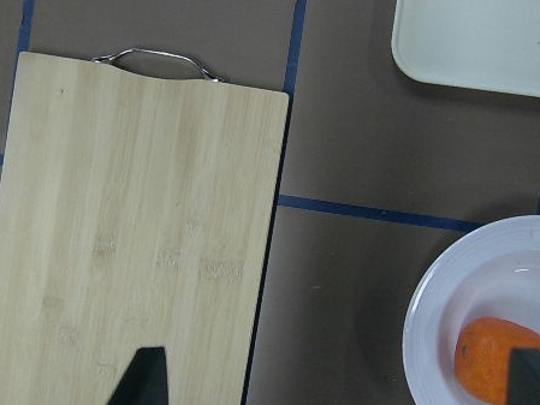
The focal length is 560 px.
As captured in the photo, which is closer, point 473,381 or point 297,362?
point 473,381

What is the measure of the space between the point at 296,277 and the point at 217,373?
0.111 m

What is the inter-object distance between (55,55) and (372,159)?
29.8 cm

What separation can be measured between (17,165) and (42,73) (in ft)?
0.276

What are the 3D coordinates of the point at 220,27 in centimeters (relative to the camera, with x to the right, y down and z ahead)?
(-4.4, -15.6, 49.2)

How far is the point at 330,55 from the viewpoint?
0.491 meters

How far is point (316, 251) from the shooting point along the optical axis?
0.505 metres

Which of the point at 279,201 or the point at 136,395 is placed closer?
the point at 136,395

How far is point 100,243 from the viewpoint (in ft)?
1.642

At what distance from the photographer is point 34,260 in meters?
0.504

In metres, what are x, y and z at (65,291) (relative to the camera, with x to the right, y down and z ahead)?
(-0.183, 0.080, 0.505)

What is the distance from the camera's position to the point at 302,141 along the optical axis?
49.7 centimetres

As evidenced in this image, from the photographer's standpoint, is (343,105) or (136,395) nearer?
(136,395)

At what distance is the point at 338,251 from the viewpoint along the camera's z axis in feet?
1.653

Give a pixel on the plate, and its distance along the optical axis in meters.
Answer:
(434, 371), 0.486 meters

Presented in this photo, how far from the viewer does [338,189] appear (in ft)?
1.639

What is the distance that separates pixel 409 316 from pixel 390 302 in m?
0.036

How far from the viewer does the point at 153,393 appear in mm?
137
